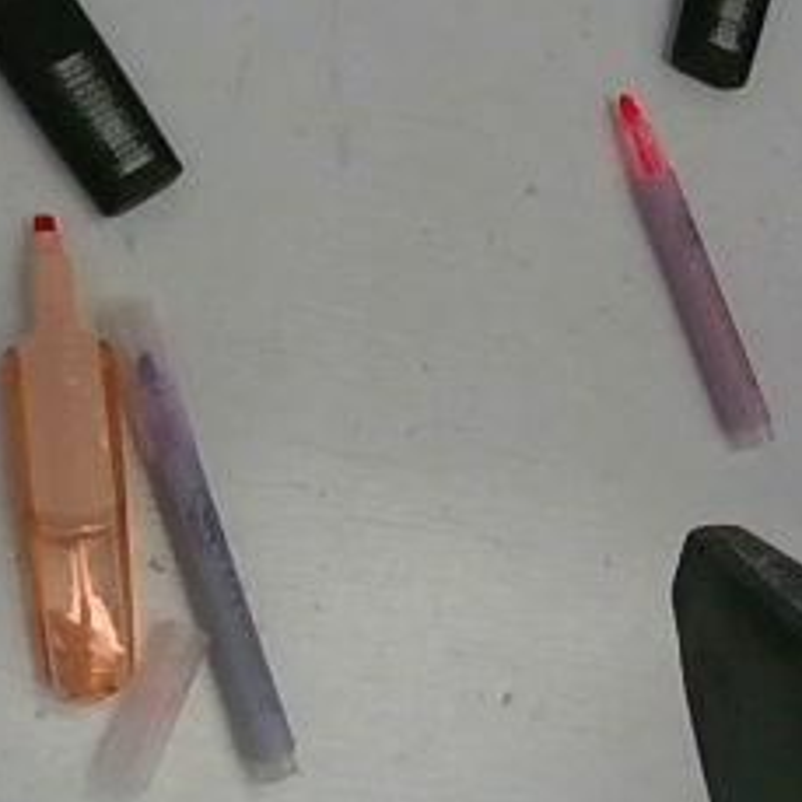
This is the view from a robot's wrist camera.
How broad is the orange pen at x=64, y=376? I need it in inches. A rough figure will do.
1 inch.
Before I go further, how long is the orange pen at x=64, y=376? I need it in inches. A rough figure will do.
5 inches.
